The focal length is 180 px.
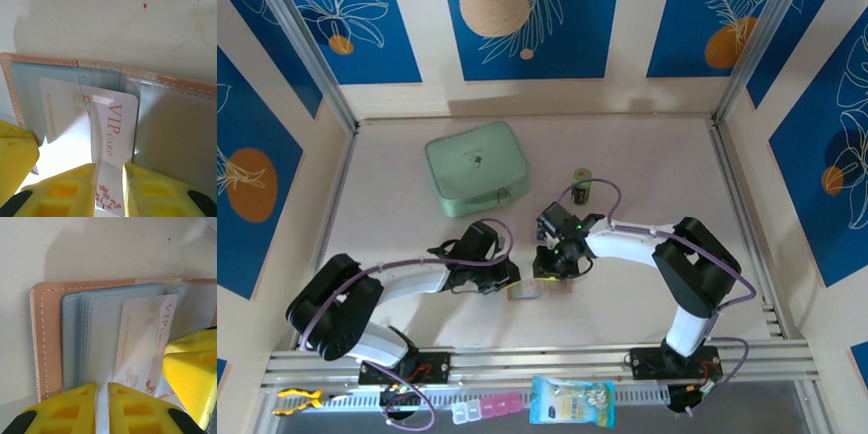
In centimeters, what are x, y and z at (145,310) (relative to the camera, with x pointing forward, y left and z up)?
(10.1, -2.0, 0.8)

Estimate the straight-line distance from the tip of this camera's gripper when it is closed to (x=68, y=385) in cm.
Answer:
1.9

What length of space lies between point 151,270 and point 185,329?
0.206ft

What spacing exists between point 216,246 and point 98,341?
0.469 ft

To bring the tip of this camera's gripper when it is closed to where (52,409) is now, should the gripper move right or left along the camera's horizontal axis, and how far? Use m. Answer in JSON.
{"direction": "left", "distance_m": 0.018}

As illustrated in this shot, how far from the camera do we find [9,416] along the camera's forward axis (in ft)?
0.252

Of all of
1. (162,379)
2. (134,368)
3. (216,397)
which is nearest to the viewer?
(216,397)

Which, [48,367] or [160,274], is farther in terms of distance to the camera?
[160,274]

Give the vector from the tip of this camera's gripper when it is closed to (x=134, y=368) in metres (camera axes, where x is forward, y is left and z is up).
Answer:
(0.019, -0.020, 0.008)

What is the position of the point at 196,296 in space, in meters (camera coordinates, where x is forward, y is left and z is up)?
(0.139, -0.067, 0.023)

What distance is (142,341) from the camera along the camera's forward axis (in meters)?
0.109

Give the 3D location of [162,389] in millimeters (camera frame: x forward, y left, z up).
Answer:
(148, -44, -53)

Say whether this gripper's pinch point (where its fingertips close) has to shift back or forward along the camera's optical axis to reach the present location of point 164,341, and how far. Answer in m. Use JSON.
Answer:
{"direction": "forward", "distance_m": 0.035}

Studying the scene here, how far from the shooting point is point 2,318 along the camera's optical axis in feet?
0.204

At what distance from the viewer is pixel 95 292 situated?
7.5 centimetres

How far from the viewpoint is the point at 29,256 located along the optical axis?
0.062 meters

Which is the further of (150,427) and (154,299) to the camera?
(154,299)

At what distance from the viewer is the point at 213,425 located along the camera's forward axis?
90 millimetres

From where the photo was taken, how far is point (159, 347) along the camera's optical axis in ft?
0.414

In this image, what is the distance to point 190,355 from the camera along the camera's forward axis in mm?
103

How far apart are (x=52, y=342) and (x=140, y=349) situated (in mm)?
57

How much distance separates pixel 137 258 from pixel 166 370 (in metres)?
0.069

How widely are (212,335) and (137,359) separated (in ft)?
0.191

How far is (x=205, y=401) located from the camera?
8.7 centimetres

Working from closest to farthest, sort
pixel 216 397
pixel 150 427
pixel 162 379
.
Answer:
pixel 150 427, pixel 216 397, pixel 162 379

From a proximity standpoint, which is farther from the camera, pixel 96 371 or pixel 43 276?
pixel 96 371
